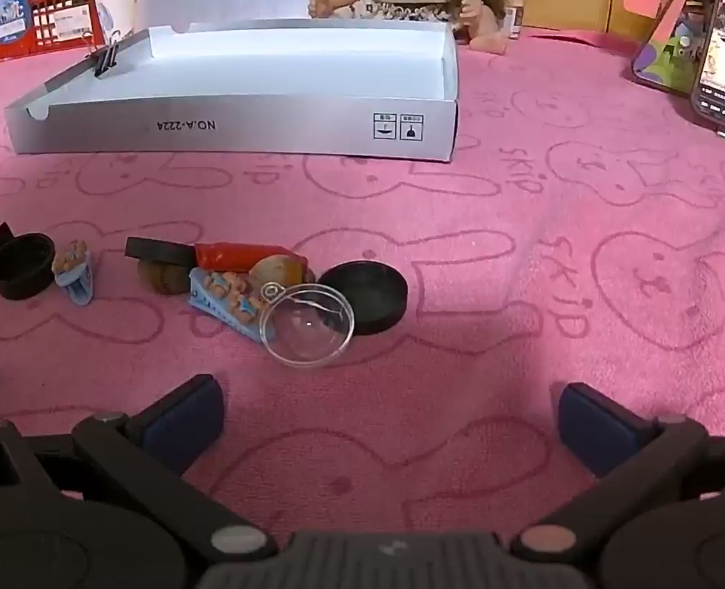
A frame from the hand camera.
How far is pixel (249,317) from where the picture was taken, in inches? Approximately 7.1in
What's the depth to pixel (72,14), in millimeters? Approximately 559mm
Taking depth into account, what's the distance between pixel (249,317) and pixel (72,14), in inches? Approximately 25.2in
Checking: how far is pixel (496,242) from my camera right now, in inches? Approximately 9.0in
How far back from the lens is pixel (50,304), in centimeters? Approximately 19.6cm
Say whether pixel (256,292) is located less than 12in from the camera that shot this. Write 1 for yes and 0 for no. 1
